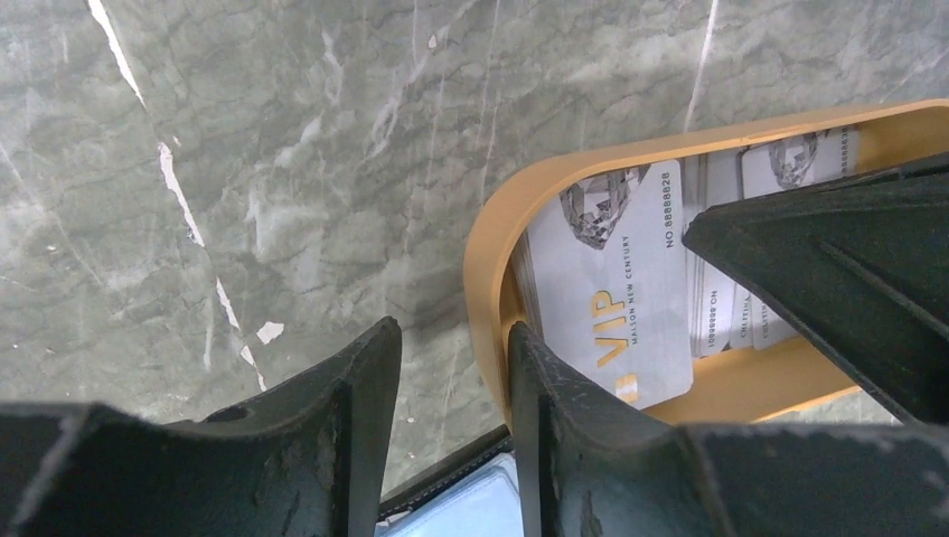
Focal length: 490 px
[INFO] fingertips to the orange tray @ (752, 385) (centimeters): 12.5
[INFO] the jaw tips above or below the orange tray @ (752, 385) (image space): above
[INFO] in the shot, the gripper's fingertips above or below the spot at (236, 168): below
